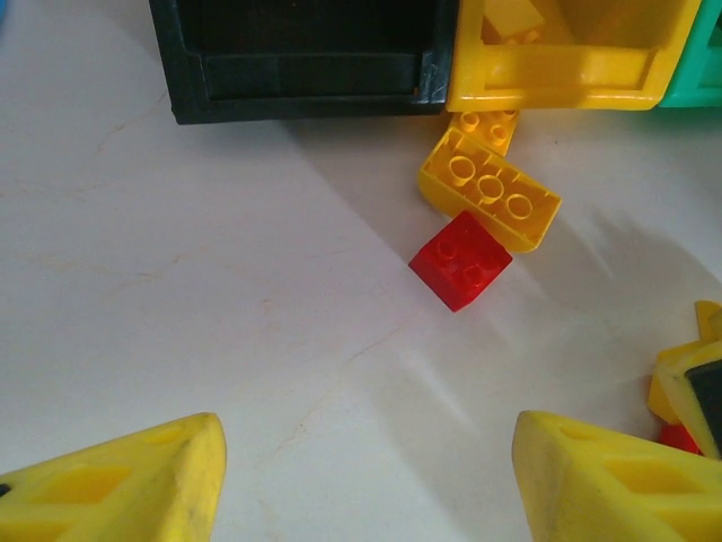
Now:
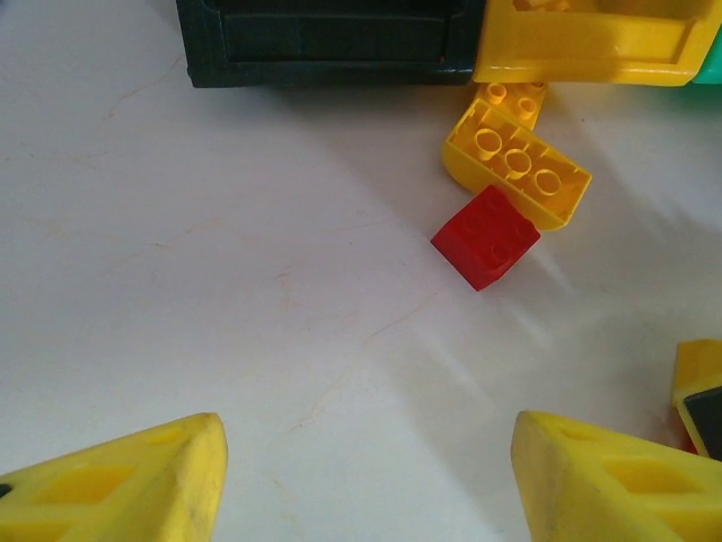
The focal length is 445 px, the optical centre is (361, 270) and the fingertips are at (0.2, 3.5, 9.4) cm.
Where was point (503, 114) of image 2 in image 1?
[476, 141]
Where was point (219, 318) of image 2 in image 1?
[205, 344]
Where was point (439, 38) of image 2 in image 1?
[412, 72]
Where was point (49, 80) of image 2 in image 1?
[41, 119]
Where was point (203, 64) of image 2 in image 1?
[186, 103]
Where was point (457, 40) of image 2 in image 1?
[429, 73]
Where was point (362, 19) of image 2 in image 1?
[338, 57]
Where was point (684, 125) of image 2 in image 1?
[652, 147]
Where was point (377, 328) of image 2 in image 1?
[357, 350]
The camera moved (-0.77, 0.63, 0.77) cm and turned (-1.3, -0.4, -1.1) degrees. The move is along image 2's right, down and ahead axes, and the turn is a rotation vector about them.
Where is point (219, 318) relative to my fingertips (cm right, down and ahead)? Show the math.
Match in image 1: (205, 344)
Lens distortion: small
Without the rotation = (205, 344) rotated by (1.3, 0.4, 1.1) degrees = (208, 331)
Disparity in y = 331 - 318 = 13 px
Pixels from centre = 331 - 270 = 61 px
Depth = (focal length × move down - pixels from centre × move ahead) / disparity = (445 × 0.63 - 61 × 0.77) / 13 = (280.35 - 46.97) / 13 = 233.38 / 13 = 18.0 cm
Right of the camera = (x - centre x) × depth / focal length = (219 - 361) × 18.0 / 445 = -5.7 cm
Down from the camera = (y - centre y) × depth / focal length = (318 - 270) × 18.0 / 445 = 1.9 cm
Offset = (right, down, depth) - fingertips = (-5.7, 1.9, 18.0) - (0.2, 3.5, 9.4) = (-5.9, -1.6, 8.6) cm
Between the fingers? no
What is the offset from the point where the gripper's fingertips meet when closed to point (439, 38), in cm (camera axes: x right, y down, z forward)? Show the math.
Match in image 1: (412, 72)
Lens distortion: small
Without the rotation = (412, 72) rotated by (1.3, 0.4, 1.1) degrees = (420, 61)
Disparity in y = 61 - 38 = 23 px
Pixels from centre = 61 - 270 = -209 px
Depth = (focal length × move down - pixels from centre × move ahead) / disparity = (445 × 0.63 - (-209) × 0.77) / 23 = (280.35 - (-160.93)) / 23 = 441.28 / 23 = 19.2 cm
Right of the camera = (x - centre x) × depth / focal length = (439 - 361) × 19.2 / 445 = 3.4 cm
Down from the camera = (y - centre y) × depth / focal length = (38 - 270) × 19.2 / 445 = -10.0 cm
Offset = (right, down, depth) - fingertips = (3.4, -10.0, 19.2) - (0.2, 3.5, 9.4) = (3.2, -13.5, 9.8) cm
Between the fingers? no
